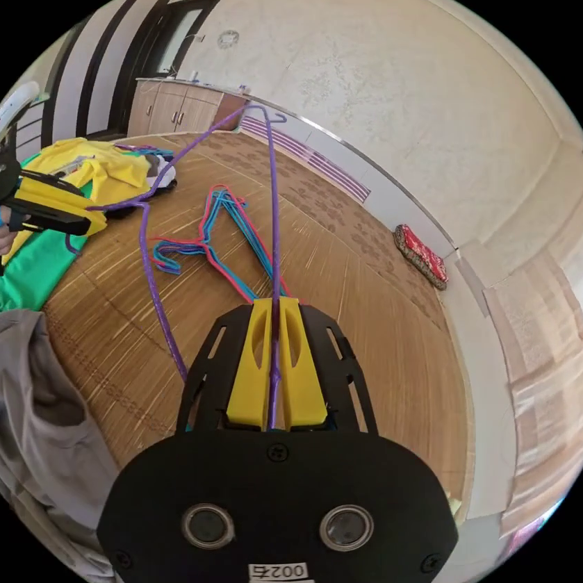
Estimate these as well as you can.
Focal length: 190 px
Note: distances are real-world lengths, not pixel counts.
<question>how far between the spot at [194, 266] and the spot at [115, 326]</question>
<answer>8.0 inches.</answer>
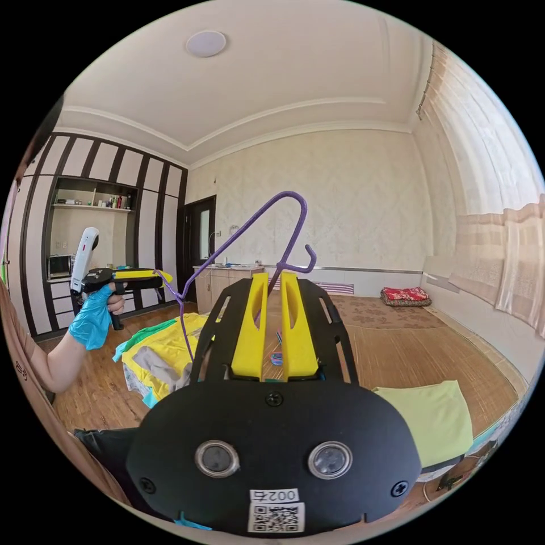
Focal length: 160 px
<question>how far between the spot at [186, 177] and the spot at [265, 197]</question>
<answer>95.6 inches.</answer>
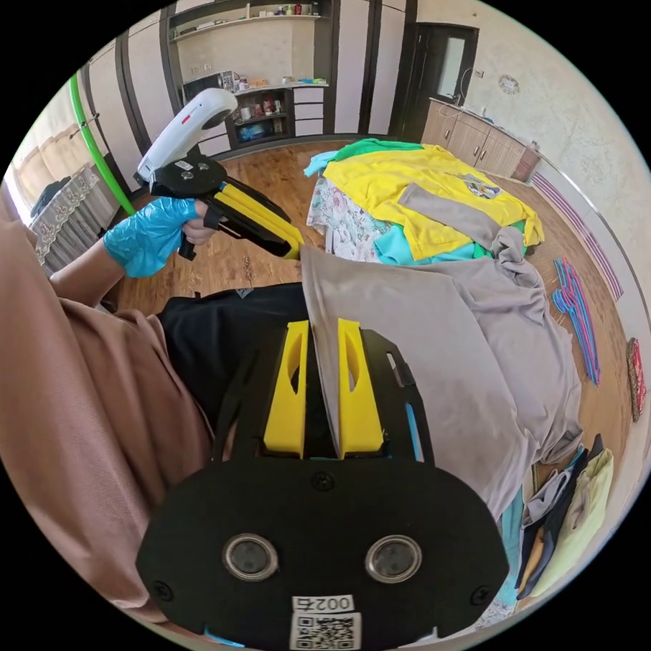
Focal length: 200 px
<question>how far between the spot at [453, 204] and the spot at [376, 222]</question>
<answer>9.0 inches.</answer>
